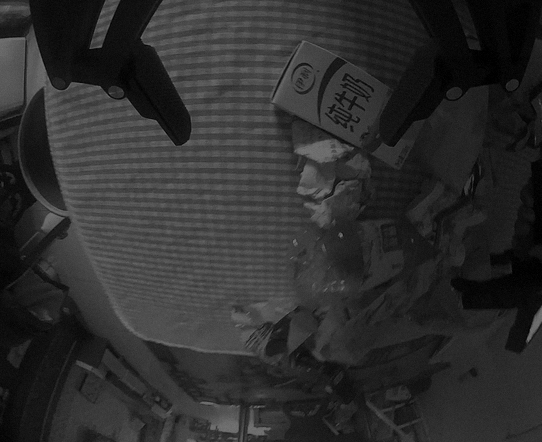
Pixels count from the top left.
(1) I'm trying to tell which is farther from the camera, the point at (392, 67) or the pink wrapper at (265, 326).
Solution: pink wrapper at (265, 326)
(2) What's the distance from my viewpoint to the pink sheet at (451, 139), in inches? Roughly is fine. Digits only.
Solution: 6
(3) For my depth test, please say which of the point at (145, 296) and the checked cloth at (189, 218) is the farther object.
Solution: point at (145, 296)
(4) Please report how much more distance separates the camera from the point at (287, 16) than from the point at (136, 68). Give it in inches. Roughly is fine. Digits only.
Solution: 3
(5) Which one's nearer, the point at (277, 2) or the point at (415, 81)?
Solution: point at (415, 81)
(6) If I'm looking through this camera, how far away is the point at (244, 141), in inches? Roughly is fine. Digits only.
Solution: 7
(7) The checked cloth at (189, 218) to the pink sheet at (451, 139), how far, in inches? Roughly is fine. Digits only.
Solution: 10
